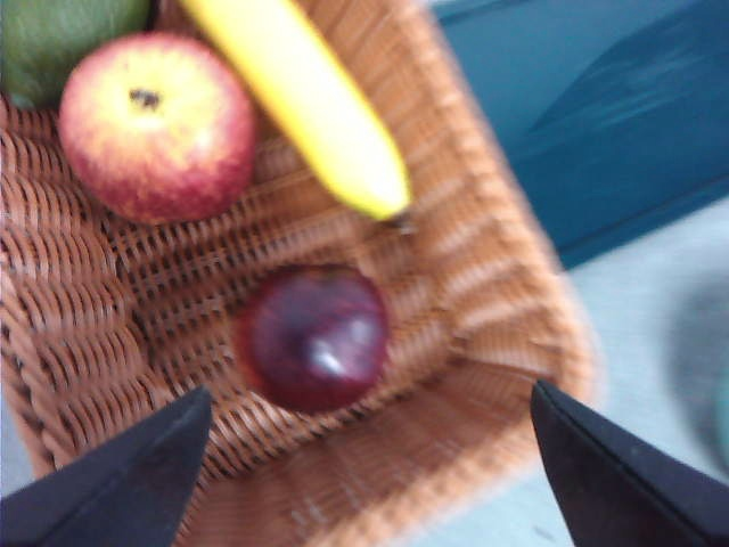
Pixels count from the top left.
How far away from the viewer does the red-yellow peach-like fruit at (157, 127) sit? 17.7 centimetres
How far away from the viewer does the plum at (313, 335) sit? 17.4 centimetres
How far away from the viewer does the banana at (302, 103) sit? 21.6 centimetres
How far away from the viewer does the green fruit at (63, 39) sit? 19.7 centimetres
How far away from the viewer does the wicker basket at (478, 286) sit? 22.8 centimetres
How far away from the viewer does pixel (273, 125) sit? 24.9 centimetres
